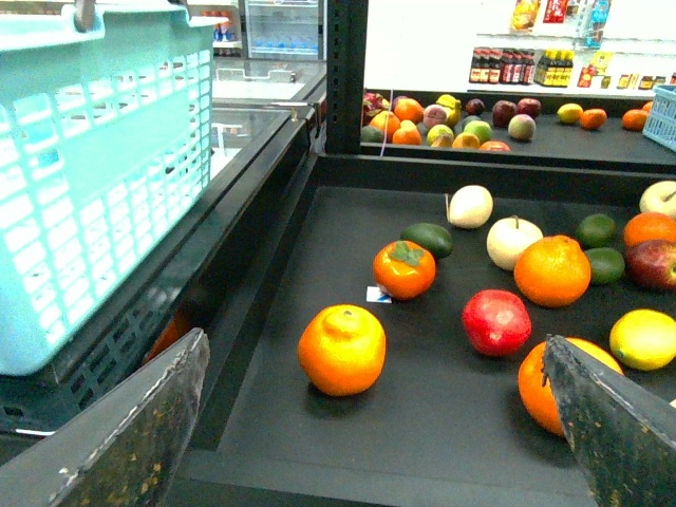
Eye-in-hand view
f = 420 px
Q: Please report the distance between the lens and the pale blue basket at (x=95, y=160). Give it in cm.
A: 28.4 centimeters
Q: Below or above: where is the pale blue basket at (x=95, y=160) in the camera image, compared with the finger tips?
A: above
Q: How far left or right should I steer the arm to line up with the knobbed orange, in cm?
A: left 0.5 centimeters
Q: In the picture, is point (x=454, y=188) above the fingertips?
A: yes
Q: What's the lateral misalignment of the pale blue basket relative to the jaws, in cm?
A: left 17.3 centimeters
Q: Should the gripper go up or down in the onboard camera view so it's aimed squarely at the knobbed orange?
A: down
